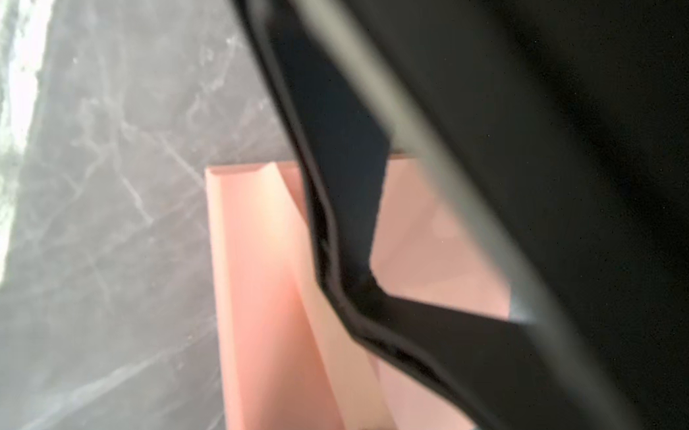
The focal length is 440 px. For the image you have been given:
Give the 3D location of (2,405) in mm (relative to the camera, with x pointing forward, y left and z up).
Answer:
(94, 64, -34)

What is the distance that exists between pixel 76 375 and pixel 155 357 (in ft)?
0.046

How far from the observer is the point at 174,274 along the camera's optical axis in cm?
9.9

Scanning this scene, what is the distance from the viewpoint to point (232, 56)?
0.093 m

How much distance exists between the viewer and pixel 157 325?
0.329 ft

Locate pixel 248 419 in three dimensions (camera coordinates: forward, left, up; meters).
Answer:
(0.100, 0.020, -0.041)

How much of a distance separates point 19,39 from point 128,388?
66mm

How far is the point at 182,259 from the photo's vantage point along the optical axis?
0.099m

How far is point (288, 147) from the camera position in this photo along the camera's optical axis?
101 millimetres

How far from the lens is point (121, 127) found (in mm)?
90

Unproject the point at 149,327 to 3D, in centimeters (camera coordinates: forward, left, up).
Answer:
(10.0, 4.0, -2.2)

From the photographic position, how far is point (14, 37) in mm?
81

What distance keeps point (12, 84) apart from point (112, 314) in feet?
0.142

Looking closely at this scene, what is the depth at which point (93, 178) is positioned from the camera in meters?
0.090

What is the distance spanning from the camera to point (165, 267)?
0.098 m

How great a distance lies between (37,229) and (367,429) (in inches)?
2.98
